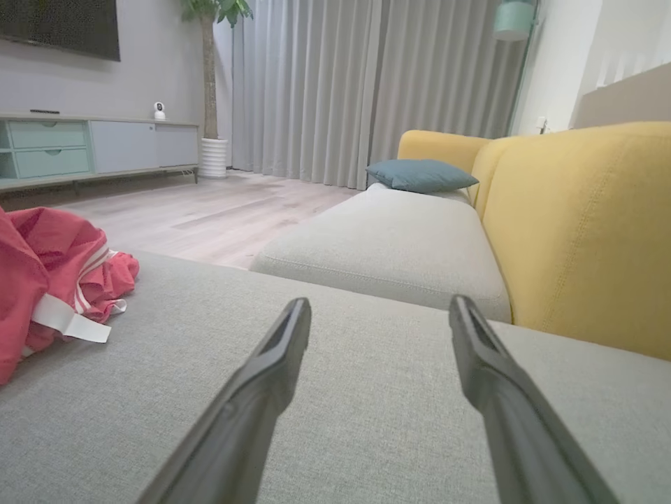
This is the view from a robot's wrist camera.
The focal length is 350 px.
[request] Tell me the distance between the camera and the spot at pixel [213, 180].
[reply] 3.47 m.
[request] Quick one: depth of the spot at pixel [483, 116]?
[reply] The spot at pixel [483, 116] sits about 3.39 m away.
[request] Which is nearer to us in this shot, the spot at pixel [107, 51] or the spot at pixel [358, 313]?
[reply] The spot at pixel [358, 313] is nearer.
